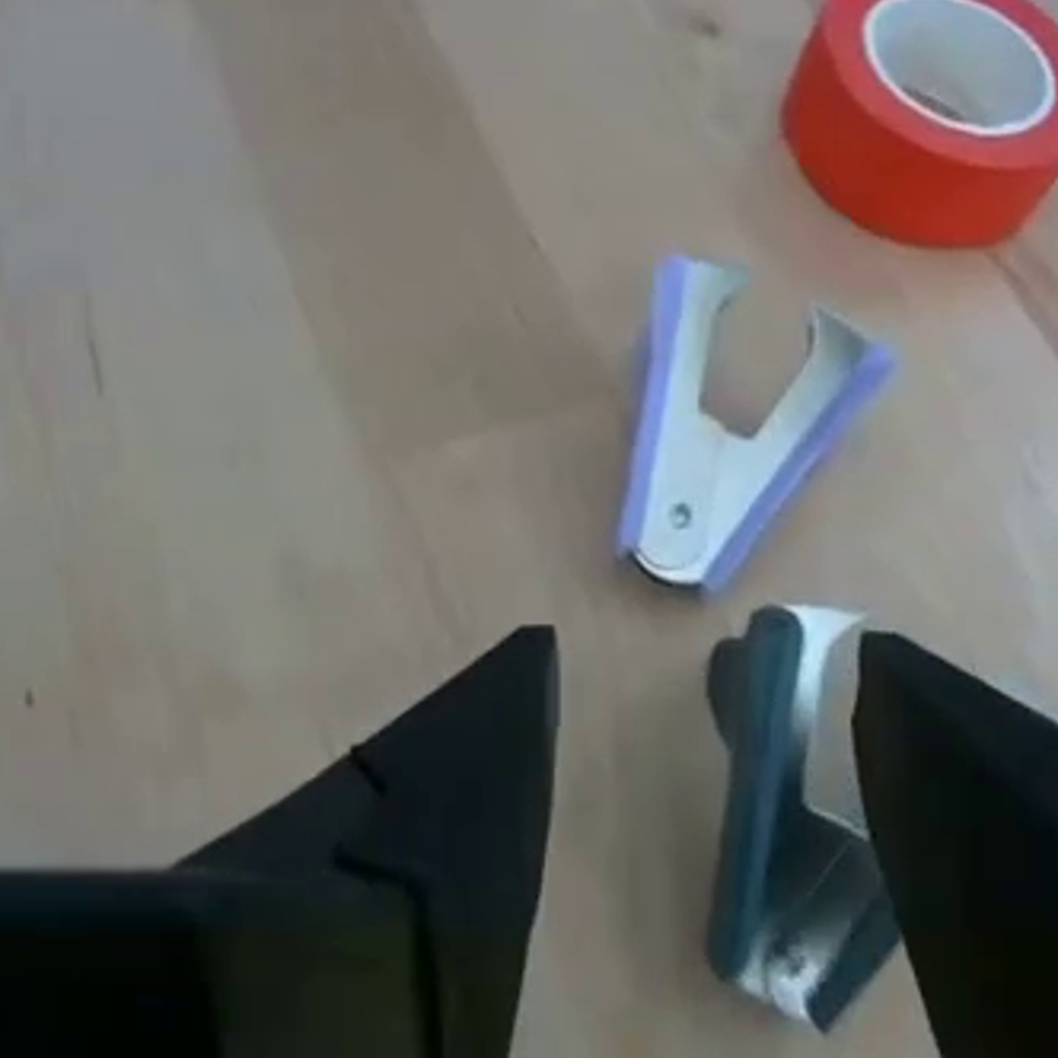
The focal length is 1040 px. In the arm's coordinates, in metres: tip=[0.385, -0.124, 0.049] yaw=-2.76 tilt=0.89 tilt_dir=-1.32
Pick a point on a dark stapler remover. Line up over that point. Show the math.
Dark stapler remover: pixel (788, 820)
Where the gripper would land: (613, 805)
Error right in the image: about 0.018 m
Error up in the image: about -0.008 m
Image right, in the arm's axes = (cos(yaw), sin(yaw)) = (cos(-2.76), sin(-2.76)) = (-0.928, -0.372)
Image up, in the arm's axes = (-sin(yaw), cos(yaw)) = (0.372, -0.928)
Move = error right * image right + error up * image up = 0.018 * (-0.928, -0.372) + (-0.008) * (0.372, -0.928) = (-0.020, 0.001) m
New position = tip + move = (0.385, -0.124) + (-0.020, 0.001) = (0.365, -0.123) m
Length of the move = sqrt((-0.020)^2 + 0.001^2) = 0.02002 m
Lined up before the move (within 0.02 m)? 0.02002 >= 0.02, so no
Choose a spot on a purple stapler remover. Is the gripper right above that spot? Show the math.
Purple stapler remover: pixel (715, 434)
Where the gripper would land: (613, 805)
Error right in the image: about 0.015 m
Error up in the image: about 0.059 m
Image right, in the arm's axes = (cos(yaw), sin(yaw)) = (cos(-2.76), sin(-2.76)) = (-0.928, -0.372)
Image up, in the arm's axes = (-sin(yaw), cos(yaw)) = (0.372, -0.928)
Move = error right * image right + error up * image up = 0.015 * (-0.928, -0.372) + 0.059 * (0.372, -0.928) = (0.008, -0.060) m
New position = tip + move = (0.385, -0.124) + (0.008, -0.060) = (0.393, -0.184) m
Length of the move = sqrt(0.008^2 + (-0.060)^2) = 0.061 m
Lined up (within 0.02 m)? 0.061 >= 0.02, so no
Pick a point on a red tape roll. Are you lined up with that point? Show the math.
Red tape roll: pixel (941, 106)
Where the gripper would land: (613, 805)
Error right in the image: about 0.070 m
Error up in the image: about 0.147 m
Image right, in the arm's axes = (cos(yaw), sin(yaw)) = (cos(-2.76), sin(-2.76)) = (-0.928, -0.372)
Image up, in the arm's axes = (-sin(yaw), cos(yaw)) = (0.372, -0.928)
Move = error right * image right + error up * image up = 0.070 * (-0.928, -0.372) + 0.147 * (0.372, -0.928) = (-0.010, -0.162) m
New position = tip + move = (0.385, -0.124) + (-0.010, -0.162) = (0.375, -0.286) m
Length of the move = sqrt((-0.010)^2 + (-0.162)^2) = 0.162 m
Lined up (within 0.02 m)? 0.162 >= 0.02, so no
